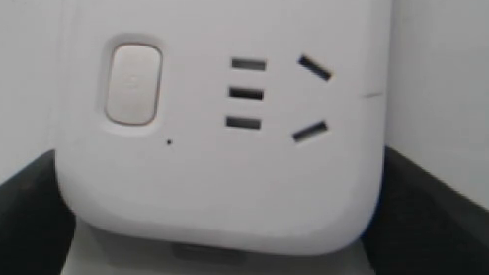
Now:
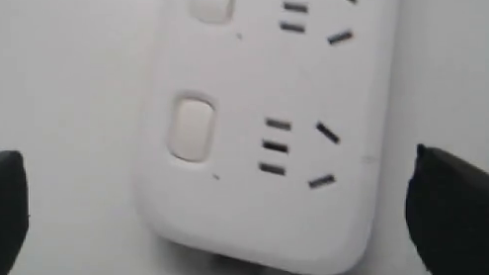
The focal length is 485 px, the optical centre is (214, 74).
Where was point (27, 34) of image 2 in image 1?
out of view
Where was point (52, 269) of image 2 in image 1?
out of view
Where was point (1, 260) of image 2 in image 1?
on the gripper
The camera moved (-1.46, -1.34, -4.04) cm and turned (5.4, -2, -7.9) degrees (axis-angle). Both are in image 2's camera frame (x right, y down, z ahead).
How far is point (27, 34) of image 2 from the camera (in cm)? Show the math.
Match in image 1: out of view, so can't triangulate
Depth by eye: about 19.4 cm
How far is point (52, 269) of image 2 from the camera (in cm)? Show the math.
Match in image 1: out of view, so can't triangulate
Depth by eye: about 17.5 cm
